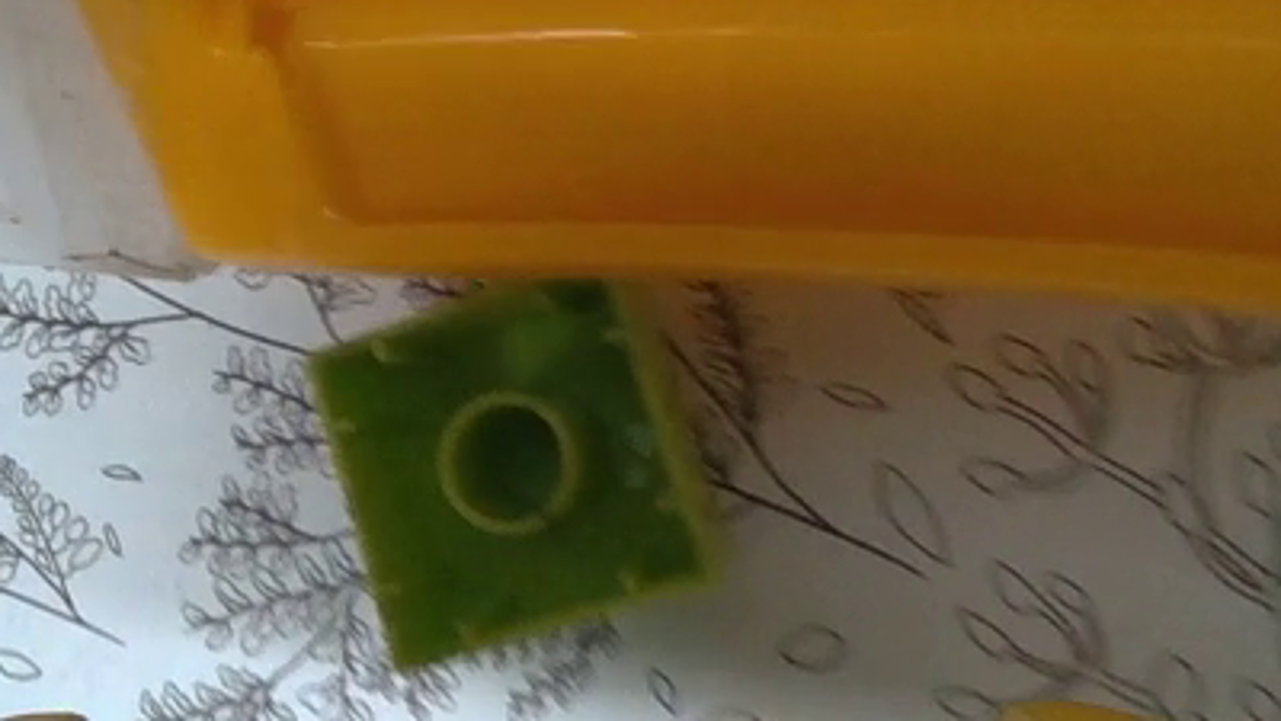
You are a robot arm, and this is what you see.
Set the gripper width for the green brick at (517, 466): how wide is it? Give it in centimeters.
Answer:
3.2 cm.
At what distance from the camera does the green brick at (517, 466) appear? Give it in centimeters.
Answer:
12.1 cm.
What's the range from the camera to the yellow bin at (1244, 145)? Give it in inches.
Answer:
3.4 in.
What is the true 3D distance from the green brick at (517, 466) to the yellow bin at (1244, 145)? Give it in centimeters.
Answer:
6.7 cm.
